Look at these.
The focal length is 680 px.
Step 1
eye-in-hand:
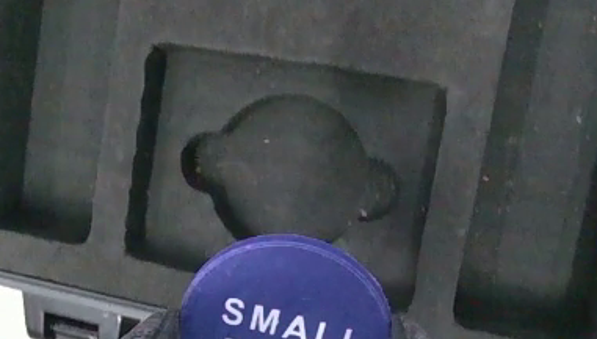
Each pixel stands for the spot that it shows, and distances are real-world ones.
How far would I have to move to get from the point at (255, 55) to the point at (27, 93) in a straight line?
8.9 centimetres.

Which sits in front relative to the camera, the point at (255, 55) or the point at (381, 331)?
The point at (381, 331).

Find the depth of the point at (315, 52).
20.0 centimetres.

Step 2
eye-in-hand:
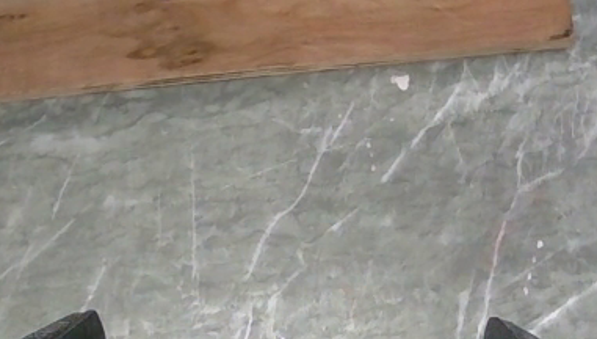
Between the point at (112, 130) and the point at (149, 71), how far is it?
4.7 centimetres.

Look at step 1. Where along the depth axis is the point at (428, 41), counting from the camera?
19.4 centimetres.

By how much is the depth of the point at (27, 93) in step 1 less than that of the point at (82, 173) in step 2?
21.7 centimetres.

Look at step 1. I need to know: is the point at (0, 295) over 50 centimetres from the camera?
No.

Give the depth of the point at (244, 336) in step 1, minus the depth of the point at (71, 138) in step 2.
-32.5 centimetres.

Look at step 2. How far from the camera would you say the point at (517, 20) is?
43.9 centimetres.

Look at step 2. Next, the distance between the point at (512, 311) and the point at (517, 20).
18.4 centimetres.

